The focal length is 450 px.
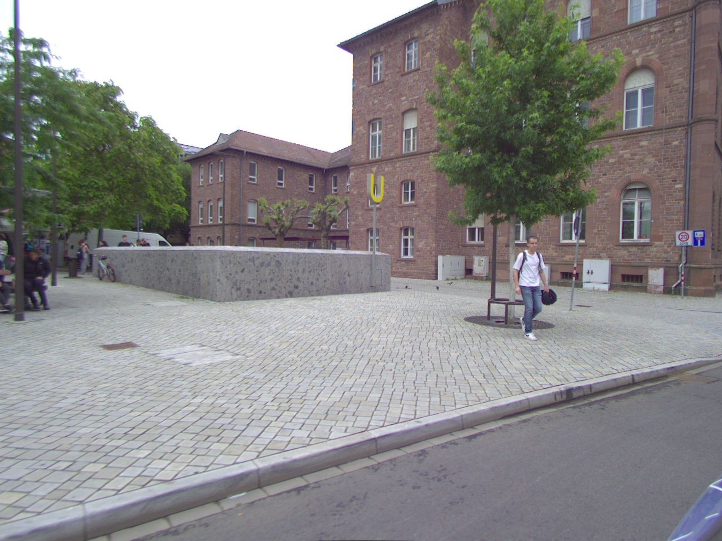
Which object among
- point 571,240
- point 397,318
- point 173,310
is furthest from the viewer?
point 571,240

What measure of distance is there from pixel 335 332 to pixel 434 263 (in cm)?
1732

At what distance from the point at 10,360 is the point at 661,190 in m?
23.3

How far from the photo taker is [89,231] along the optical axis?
90.1 ft

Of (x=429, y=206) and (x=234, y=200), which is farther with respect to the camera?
(x=234, y=200)

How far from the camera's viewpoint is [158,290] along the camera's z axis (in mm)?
15391

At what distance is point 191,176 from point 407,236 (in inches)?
1377

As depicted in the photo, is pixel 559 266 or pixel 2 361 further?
pixel 559 266

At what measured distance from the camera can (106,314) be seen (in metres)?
10.1

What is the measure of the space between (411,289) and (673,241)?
11753 millimetres

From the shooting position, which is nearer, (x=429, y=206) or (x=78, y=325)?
(x=78, y=325)

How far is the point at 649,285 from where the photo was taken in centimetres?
2014

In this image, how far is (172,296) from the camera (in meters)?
13.9

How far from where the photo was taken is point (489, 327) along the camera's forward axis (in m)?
9.28

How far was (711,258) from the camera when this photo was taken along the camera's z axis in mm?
21217

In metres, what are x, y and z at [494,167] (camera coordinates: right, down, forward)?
(2.75, -2.04, 9.22)

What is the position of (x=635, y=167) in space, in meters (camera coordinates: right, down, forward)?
(12.70, -4.59, 20.63)

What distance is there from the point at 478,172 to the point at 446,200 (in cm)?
1607

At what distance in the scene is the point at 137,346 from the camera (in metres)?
7.50

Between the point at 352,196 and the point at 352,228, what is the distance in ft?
6.74

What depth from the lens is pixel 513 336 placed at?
8211 mm

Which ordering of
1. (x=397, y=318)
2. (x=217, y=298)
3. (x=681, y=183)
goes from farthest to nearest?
(x=681, y=183), (x=217, y=298), (x=397, y=318)

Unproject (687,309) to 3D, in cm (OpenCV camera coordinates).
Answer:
(1083, 124, 1481)
